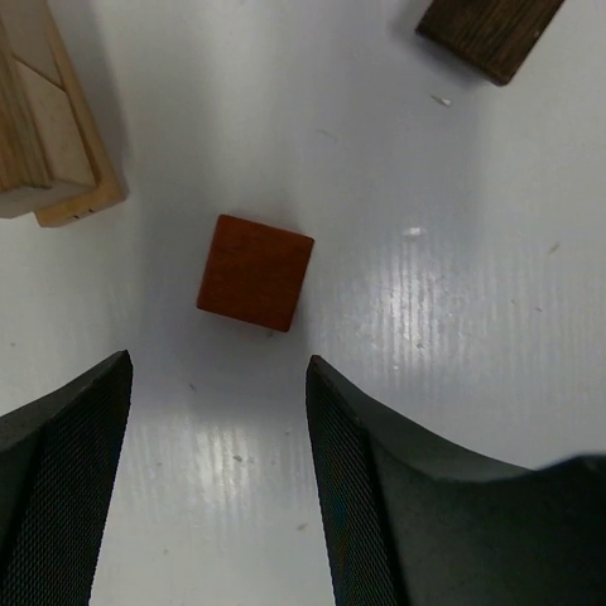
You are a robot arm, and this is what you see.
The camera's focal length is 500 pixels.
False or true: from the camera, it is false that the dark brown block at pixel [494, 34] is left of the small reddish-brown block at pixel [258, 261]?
True

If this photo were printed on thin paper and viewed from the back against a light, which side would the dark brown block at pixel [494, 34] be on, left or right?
Left

